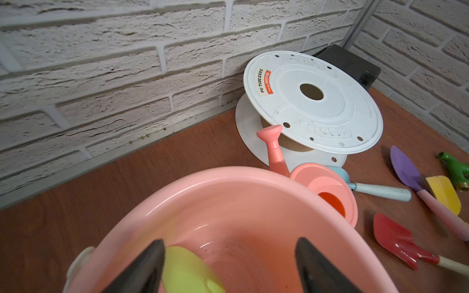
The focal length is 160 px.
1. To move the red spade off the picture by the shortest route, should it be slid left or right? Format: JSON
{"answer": "right"}
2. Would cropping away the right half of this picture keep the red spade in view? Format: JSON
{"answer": "no"}
